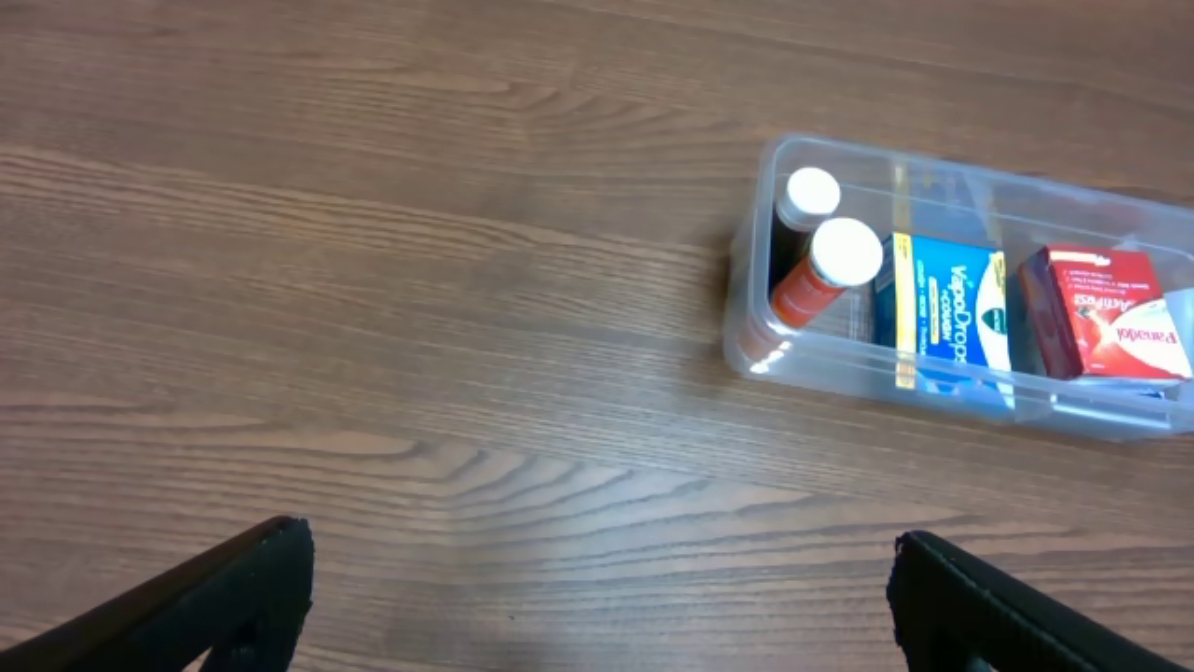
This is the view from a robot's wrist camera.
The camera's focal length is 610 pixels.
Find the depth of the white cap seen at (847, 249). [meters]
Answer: Roughly 0.288 meters.
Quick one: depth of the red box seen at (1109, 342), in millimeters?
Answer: Looks like 360 millimeters.
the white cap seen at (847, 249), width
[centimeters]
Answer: Probably around 3.5 centimeters.
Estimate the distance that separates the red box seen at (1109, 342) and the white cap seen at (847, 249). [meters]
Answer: My estimate is 0.206 meters.
